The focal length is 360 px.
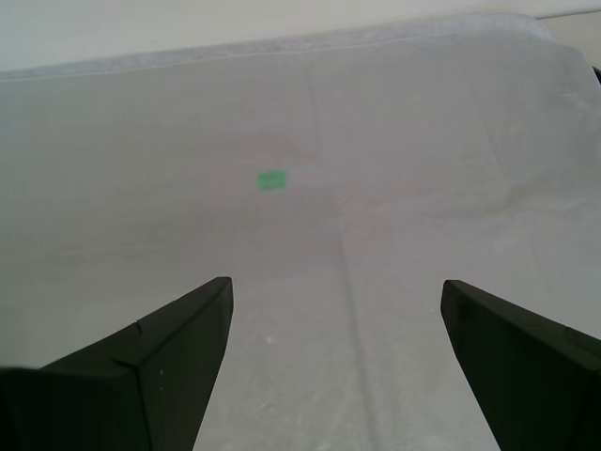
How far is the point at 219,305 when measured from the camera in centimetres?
9.0

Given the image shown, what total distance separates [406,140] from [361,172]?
0.201 feet

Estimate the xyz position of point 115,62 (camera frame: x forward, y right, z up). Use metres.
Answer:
(0.408, -0.222, 0.189)

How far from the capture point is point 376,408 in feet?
0.903

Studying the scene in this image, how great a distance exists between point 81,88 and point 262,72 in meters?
0.203

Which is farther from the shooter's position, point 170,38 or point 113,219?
point 170,38

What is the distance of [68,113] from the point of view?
38.3cm

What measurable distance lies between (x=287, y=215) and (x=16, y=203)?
261mm

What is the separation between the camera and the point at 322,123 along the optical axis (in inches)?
14.82

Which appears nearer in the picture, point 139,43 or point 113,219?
point 113,219

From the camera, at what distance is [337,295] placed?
30.8 centimetres

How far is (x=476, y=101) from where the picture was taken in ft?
1.277

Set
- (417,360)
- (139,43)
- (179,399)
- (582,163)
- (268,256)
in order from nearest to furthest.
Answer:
(179,399) < (417,360) < (268,256) < (582,163) < (139,43)

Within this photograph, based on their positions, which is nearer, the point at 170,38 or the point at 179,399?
the point at 179,399

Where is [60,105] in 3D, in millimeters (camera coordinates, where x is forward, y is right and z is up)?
(387, -270, 133)

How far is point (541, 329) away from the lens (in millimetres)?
72

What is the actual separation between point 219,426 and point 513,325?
0.259m

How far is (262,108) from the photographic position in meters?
0.385

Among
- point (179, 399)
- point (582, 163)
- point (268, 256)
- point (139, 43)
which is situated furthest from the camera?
point (139, 43)

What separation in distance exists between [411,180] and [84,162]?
1.071 feet

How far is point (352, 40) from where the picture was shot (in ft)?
1.388

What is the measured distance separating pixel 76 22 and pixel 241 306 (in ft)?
1.120

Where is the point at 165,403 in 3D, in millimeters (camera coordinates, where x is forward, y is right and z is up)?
(66, -26, -32)
